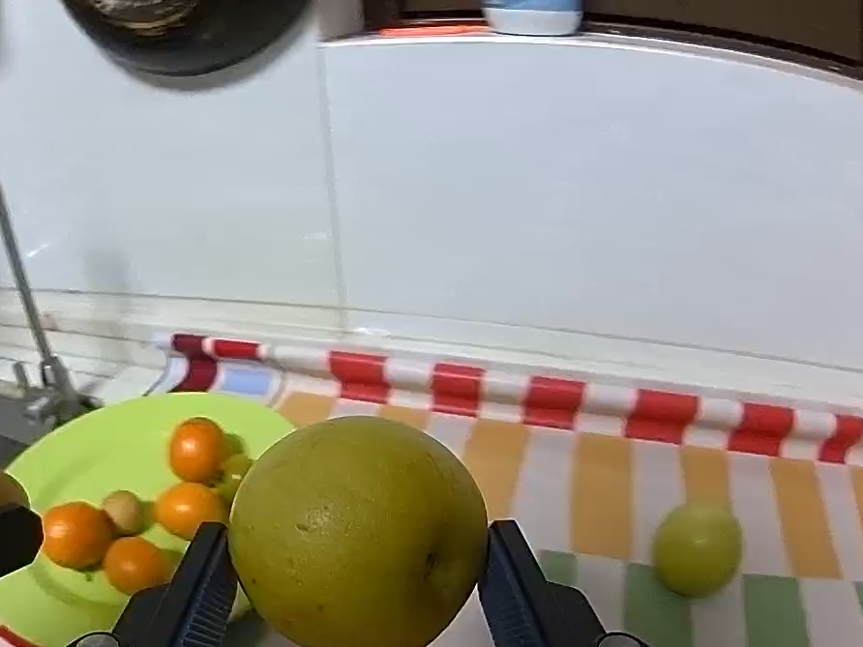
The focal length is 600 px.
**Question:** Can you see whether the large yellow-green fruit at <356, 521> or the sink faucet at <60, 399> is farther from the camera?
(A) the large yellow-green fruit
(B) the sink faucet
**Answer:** (B)

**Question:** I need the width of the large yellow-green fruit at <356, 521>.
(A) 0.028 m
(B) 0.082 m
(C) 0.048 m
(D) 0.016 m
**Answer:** (C)

